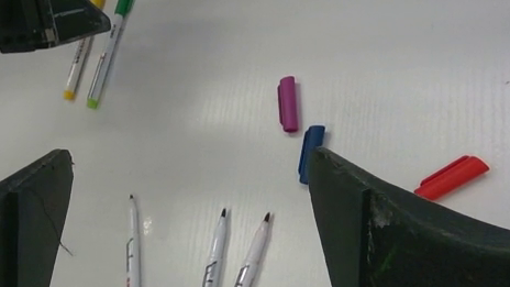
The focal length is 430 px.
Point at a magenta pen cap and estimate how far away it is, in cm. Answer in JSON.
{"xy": [288, 88], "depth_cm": 32.3}
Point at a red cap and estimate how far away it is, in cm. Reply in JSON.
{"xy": [464, 168], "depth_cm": 25.1}
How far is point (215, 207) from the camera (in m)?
0.328
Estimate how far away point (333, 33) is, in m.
0.332
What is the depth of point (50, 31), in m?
0.326
